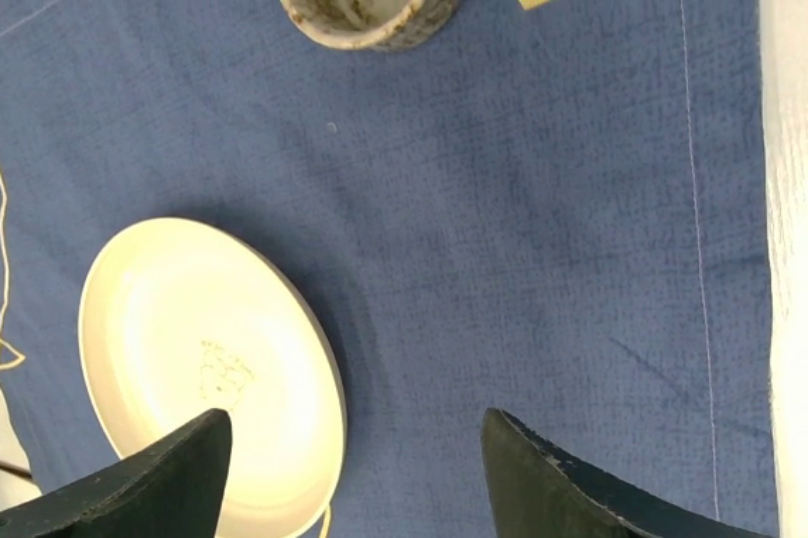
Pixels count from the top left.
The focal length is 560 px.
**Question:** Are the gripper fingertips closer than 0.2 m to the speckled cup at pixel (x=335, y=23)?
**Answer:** Yes.

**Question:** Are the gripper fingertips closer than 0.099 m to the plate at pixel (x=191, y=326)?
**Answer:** No.

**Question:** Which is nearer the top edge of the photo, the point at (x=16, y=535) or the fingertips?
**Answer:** The fingertips.

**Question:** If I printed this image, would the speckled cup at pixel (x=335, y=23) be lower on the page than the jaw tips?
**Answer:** No.

